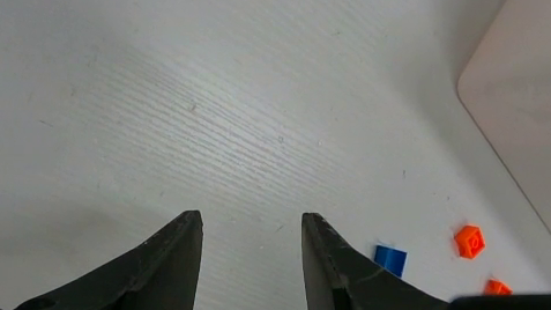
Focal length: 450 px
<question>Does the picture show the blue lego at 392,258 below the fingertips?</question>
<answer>Yes.</answer>
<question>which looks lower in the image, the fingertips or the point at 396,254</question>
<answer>The point at 396,254.</answer>
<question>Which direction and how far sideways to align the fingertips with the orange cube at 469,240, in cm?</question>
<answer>Right by 13.5 centimeters.</answer>
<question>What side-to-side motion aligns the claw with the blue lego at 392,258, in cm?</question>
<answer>Right by 7.4 centimeters.</answer>
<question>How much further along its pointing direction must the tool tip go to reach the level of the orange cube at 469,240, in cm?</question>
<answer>Approx. 7.0 centimeters.</answer>
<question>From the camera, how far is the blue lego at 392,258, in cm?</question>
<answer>Approx. 26.4 centimeters.</answer>
